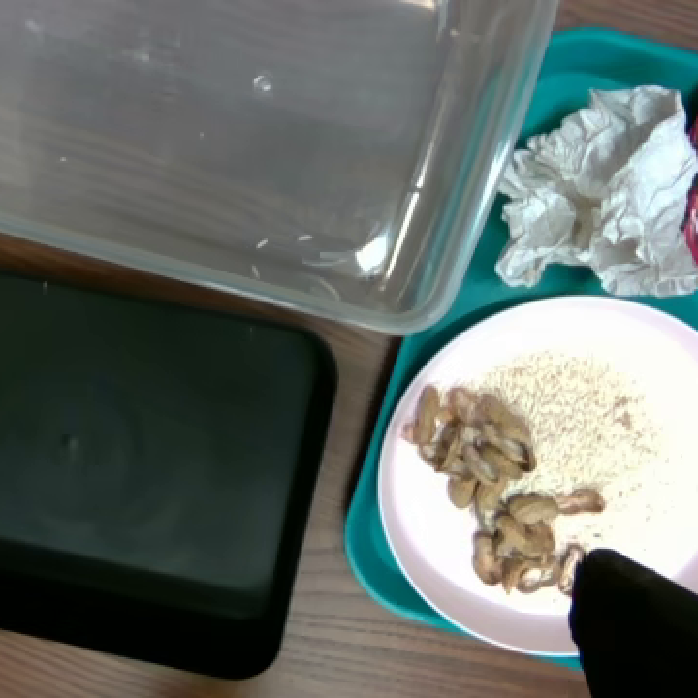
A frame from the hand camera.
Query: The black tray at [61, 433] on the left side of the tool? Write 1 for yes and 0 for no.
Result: 1
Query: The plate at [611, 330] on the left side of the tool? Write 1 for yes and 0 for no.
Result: 0
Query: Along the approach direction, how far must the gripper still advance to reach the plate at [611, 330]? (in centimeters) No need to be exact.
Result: approx. 21 centimeters
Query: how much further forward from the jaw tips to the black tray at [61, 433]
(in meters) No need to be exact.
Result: approx. 0.22 meters
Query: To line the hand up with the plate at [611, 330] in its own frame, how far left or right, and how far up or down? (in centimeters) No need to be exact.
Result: right by 16 centimeters and down by 5 centimeters
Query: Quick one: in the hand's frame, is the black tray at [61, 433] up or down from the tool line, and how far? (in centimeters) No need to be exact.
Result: down by 12 centimeters
